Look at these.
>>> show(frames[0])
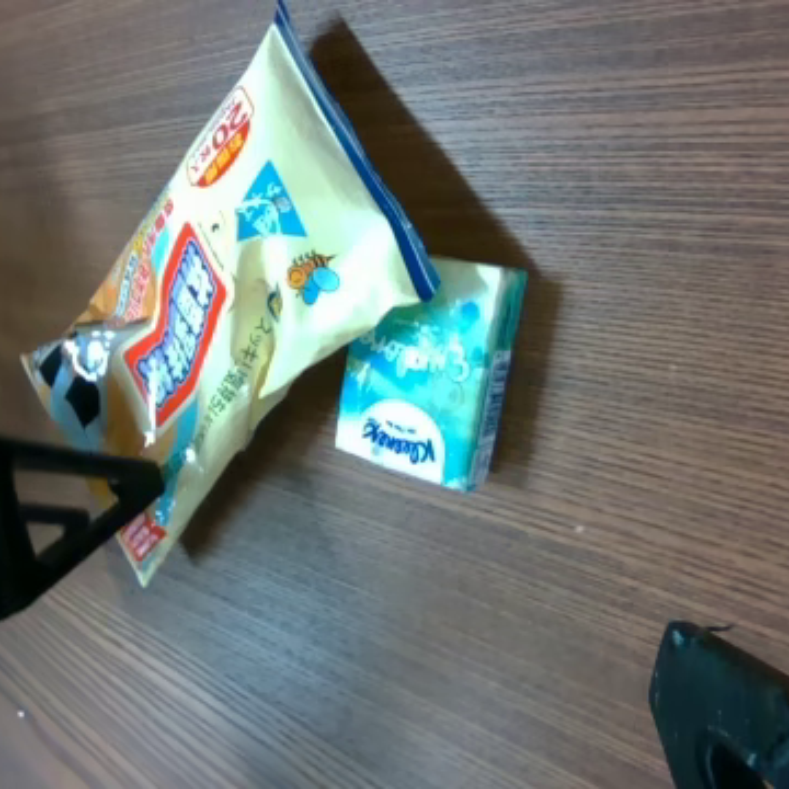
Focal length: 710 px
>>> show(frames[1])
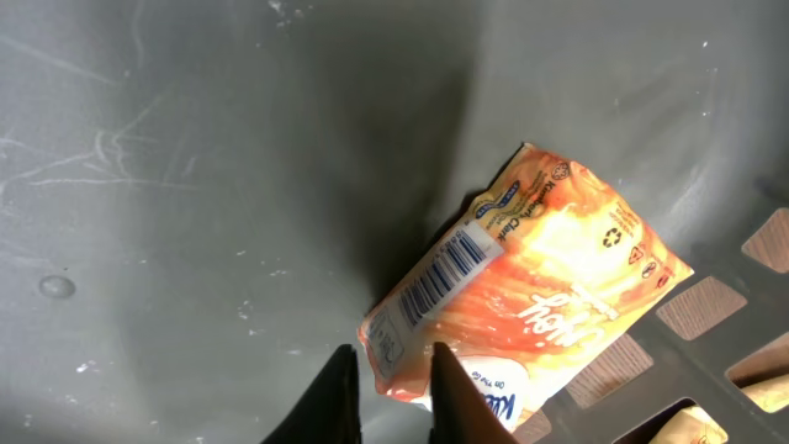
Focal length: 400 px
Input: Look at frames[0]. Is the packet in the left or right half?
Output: left
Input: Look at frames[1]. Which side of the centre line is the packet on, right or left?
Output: right
